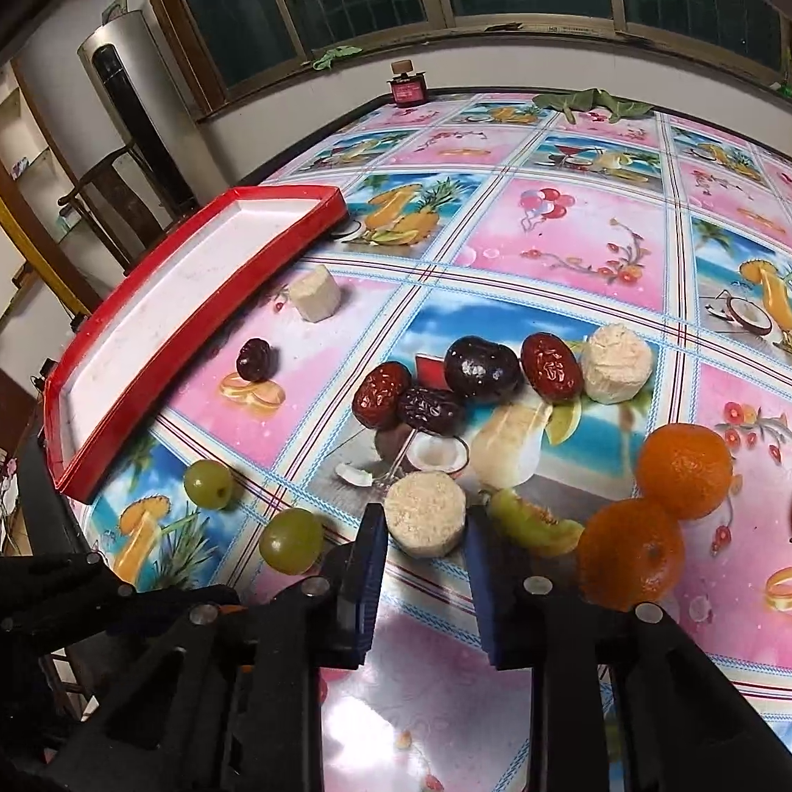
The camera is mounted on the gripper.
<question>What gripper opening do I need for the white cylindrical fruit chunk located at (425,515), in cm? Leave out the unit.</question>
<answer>2.5</answer>
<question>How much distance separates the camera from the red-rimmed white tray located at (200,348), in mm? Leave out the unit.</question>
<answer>224</answer>
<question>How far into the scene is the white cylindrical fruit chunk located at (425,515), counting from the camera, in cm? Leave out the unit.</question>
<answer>11.2</answer>
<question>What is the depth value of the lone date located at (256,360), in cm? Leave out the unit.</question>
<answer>18.4</answer>
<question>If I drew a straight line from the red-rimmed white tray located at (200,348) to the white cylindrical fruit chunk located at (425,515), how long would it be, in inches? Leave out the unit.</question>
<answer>8.2</answer>
